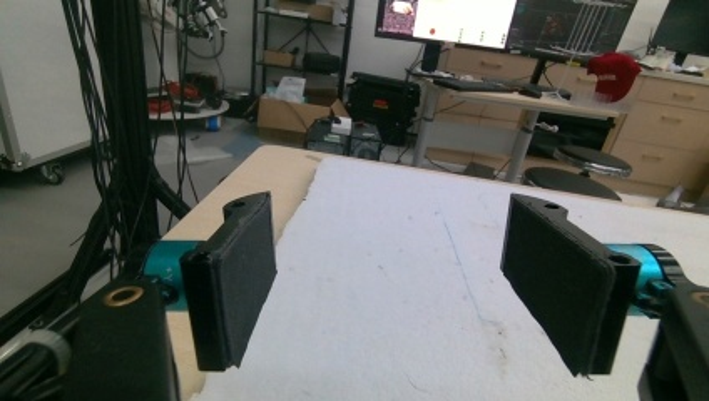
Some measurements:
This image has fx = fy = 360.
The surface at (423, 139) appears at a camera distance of 6 feet.
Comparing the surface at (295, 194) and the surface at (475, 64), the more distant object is the surface at (475, 64).
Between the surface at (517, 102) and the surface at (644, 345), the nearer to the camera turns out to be the surface at (644, 345).
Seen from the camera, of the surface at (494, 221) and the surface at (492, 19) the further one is the surface at (492, 19).
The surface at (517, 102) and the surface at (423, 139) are 2 feet apart.
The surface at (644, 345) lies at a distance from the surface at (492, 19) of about 6 feet.
